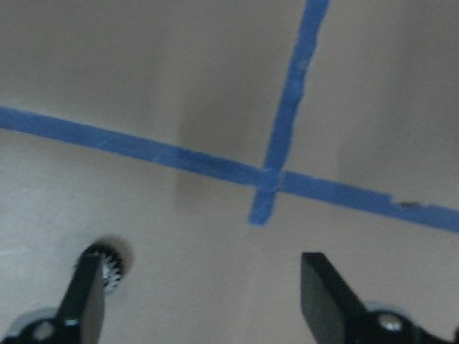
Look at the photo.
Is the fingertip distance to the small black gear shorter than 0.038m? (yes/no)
No
